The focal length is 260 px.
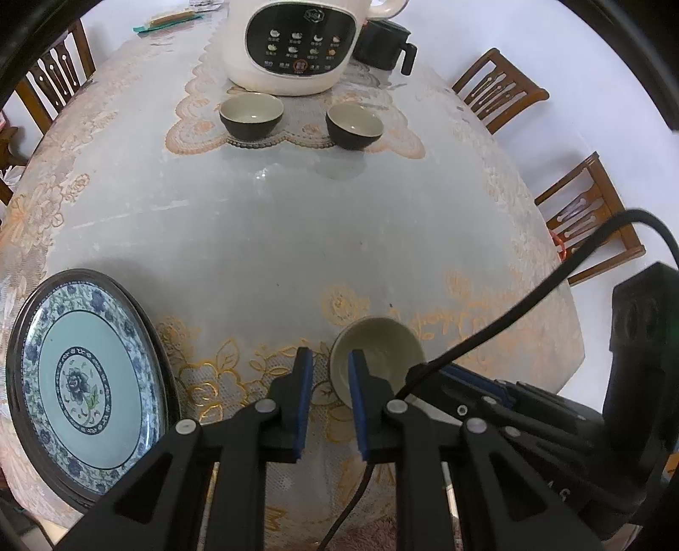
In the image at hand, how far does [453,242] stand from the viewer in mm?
234

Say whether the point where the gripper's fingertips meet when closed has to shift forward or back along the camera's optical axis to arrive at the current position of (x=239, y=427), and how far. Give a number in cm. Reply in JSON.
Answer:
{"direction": "back", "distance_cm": 6.5}

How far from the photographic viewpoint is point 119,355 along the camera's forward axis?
11.1cm

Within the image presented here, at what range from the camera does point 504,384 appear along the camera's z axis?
0.12 metres

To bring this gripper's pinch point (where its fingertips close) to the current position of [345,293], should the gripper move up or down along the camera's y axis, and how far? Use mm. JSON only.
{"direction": "up", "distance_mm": 32}

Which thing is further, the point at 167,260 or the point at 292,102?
the point at 292,102

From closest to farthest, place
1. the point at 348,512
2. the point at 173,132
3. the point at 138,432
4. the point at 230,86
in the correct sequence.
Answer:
1. the point at 138,432
2. the point at 348,512
3. the point at 173,132
4. the point at 230,86

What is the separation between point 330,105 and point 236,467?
345 mm

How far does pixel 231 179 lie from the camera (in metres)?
0.19

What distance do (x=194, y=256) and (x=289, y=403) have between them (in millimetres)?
130

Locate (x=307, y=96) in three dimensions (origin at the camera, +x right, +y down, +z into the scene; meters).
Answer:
(-0.027, -0.240, 0.258)

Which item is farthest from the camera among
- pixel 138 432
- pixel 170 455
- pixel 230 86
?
pixel 230 86

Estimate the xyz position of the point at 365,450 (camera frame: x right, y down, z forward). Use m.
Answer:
(0.011, 0.047, 0.065)

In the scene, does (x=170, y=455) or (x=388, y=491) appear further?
(x=388, y=491)

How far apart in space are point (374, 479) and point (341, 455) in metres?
0.03

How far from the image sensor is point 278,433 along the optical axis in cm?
7.0

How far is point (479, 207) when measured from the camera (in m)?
0.27

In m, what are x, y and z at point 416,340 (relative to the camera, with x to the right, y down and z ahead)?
(0.053, 0.031, 0.148)

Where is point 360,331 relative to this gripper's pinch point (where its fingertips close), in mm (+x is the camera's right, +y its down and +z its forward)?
(18, -11, 14)

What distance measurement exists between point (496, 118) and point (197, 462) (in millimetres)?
1269

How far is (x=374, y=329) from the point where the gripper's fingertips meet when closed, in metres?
0.03

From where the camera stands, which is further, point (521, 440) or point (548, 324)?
point (548, 324)

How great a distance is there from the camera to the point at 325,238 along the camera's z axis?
0.638 ft

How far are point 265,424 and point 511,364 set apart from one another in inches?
9.79

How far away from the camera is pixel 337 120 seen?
0.23 meters

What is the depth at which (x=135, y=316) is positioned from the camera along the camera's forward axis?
11.4 centimetres

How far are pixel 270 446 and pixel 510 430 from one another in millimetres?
81
